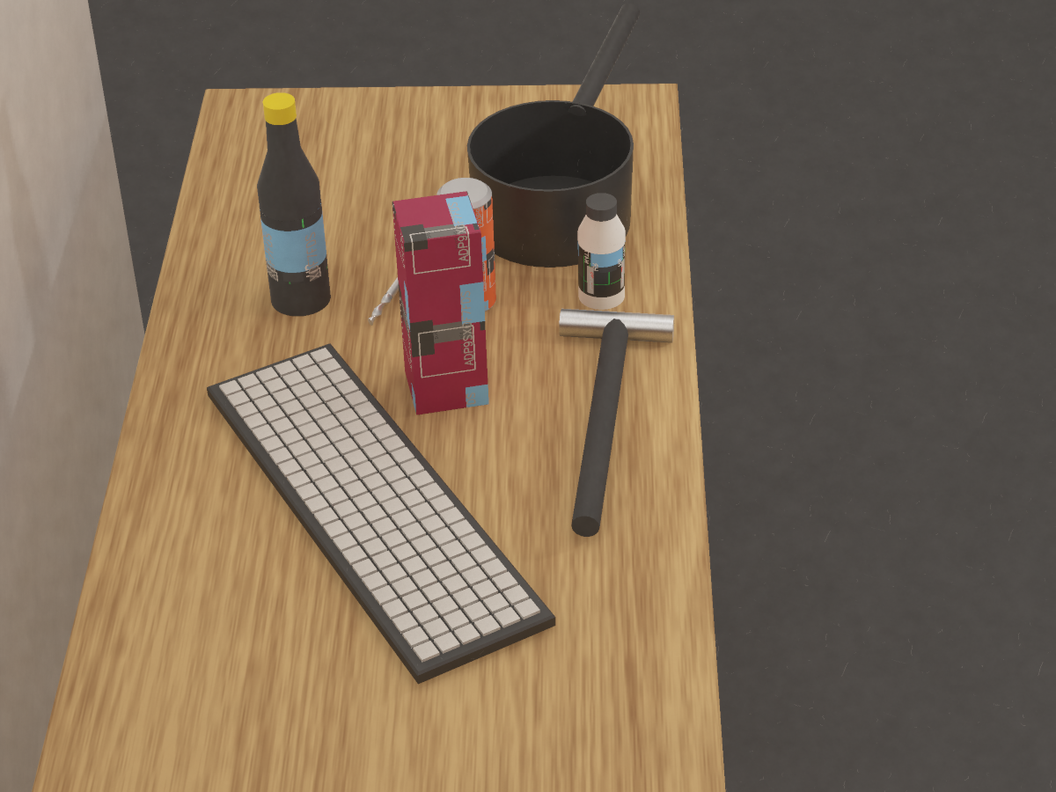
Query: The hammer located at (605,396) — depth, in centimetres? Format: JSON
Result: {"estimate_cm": 203}
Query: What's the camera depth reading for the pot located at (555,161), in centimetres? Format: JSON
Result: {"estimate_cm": 234}
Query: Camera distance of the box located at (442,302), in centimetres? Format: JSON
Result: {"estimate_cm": 198}
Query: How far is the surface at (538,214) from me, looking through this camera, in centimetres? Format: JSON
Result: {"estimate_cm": 219}
